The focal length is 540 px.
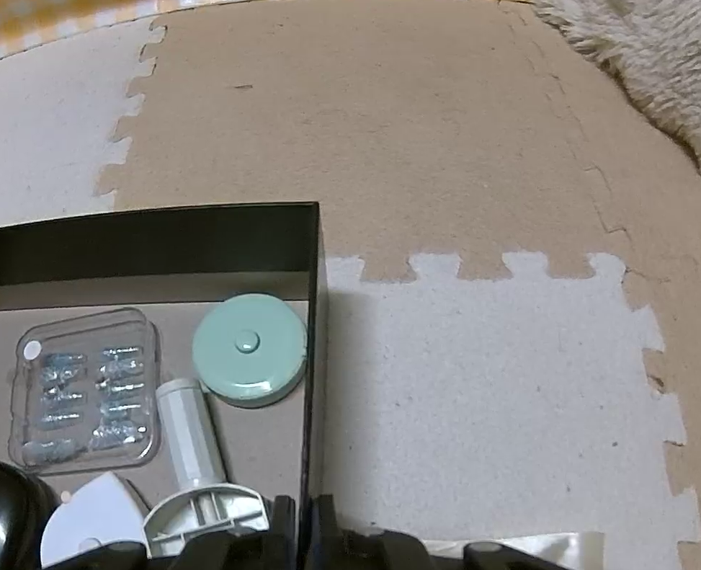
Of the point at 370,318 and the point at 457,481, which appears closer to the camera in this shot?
the point at 457,481

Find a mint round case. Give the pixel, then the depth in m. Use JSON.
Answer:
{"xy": [249, 351], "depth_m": 0.220}

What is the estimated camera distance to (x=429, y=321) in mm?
245

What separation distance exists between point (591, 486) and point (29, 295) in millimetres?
285

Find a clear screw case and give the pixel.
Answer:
(87, 398)

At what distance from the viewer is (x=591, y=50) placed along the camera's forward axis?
360 mm

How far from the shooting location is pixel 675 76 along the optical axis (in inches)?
11.07

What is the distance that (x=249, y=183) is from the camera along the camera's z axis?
0.963ft

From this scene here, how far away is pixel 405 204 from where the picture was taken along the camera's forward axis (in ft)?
0.927

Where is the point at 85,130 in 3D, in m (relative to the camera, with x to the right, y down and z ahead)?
(-0.180, -0.115, 0.331)

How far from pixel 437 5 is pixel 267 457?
0.378 metres

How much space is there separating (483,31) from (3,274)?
370 mm

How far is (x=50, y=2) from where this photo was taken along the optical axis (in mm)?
382

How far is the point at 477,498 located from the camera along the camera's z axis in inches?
7.95

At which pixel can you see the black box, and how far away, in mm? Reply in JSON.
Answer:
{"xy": [123, 232], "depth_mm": 208}

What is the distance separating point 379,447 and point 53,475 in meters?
0.147

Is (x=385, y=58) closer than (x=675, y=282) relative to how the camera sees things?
No

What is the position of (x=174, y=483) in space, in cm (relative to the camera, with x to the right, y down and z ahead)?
(-7.3, 8.1, 20.2)

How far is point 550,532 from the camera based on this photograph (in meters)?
0.193

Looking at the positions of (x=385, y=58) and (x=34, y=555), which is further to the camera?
(x=385, y=58)
